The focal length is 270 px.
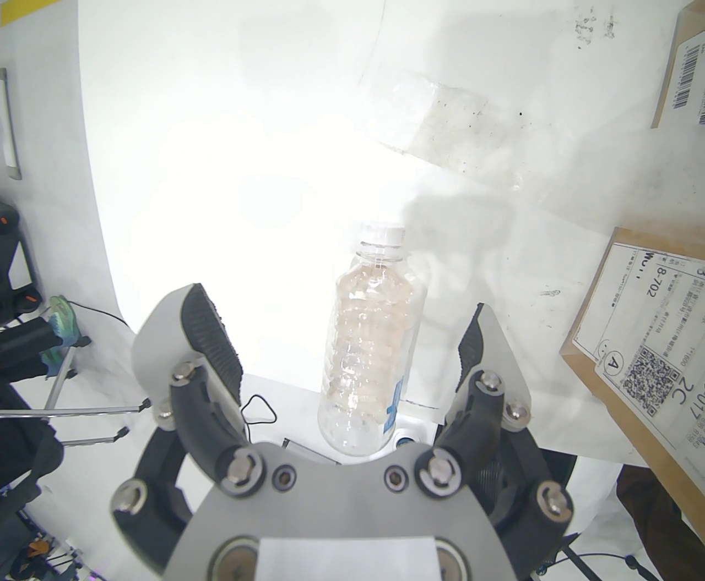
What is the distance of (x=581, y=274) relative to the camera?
180mm

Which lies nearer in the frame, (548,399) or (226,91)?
(226,91)

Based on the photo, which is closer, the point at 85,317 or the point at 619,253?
the point at 619,253

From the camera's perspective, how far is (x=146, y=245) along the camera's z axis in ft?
0.867

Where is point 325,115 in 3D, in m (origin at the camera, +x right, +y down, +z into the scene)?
(-0.013, -0.127, 0.185)

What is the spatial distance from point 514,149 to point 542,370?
0.564ft

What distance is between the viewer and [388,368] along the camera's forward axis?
0.187 meters

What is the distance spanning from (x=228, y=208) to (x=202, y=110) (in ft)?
0.255

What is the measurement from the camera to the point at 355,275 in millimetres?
188

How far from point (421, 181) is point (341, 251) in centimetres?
7.9

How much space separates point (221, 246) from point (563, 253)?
27.7 centimetres

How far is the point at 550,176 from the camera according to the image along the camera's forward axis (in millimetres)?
165

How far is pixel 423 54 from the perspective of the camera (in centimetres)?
15.8

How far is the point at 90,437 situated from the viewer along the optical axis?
5.304ft

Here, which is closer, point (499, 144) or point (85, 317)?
point (499, 144)

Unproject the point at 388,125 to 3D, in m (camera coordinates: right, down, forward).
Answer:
(0.030, -0.115, 0.178)

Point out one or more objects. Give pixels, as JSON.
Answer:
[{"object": "clear bottle", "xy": [373, 352]}]

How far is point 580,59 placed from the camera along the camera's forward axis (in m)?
0.139
